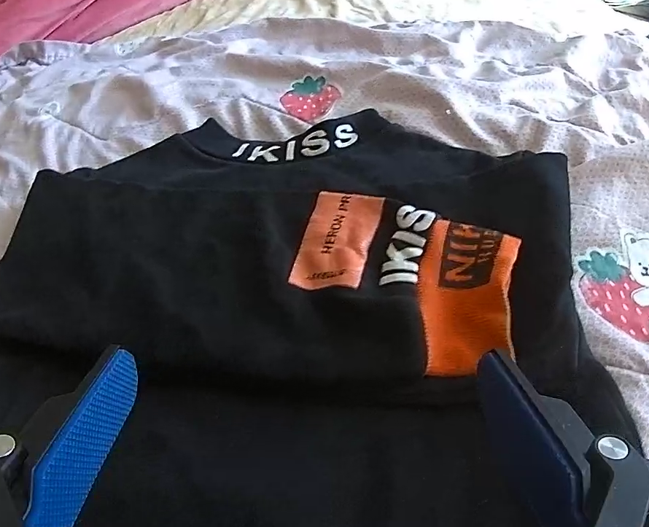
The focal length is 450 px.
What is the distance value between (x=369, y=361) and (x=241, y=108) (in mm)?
273

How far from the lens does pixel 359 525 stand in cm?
16.1

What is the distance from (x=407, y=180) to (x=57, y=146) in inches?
13.26

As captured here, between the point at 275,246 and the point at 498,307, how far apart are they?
0.408ft

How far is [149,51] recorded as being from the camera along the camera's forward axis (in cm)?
52.2

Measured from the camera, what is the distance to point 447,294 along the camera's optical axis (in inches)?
8.78

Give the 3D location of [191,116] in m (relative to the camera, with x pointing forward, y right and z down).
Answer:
(0.379, -0.121, -0.133)

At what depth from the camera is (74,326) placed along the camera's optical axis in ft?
0.708

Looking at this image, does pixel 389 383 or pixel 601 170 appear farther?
pixel 601 170

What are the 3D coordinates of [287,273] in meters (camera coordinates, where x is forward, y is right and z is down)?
(0.237, -0.019, 0.005)

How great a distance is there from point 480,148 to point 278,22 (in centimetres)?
33.1

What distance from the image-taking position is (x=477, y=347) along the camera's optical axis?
8.01 inches

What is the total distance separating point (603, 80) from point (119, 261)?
47.5 cm

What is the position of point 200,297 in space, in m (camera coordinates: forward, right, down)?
(0.227, -0.065, 0.018)

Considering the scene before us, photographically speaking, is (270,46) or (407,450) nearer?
(407,450)

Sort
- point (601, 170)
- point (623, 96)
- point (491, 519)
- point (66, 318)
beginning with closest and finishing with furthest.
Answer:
point (491, 519), point (66, 318), point (601, 170), point (623, 96)

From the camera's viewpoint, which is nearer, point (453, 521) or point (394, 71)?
point (453, 521)

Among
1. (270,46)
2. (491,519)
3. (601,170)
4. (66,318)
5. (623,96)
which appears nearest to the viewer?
(491,519)

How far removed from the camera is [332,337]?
20.9 centimetres

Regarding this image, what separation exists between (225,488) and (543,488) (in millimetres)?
138

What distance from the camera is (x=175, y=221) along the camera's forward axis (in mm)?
271

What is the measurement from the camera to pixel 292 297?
227 mm

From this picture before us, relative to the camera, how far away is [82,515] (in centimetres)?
15.8
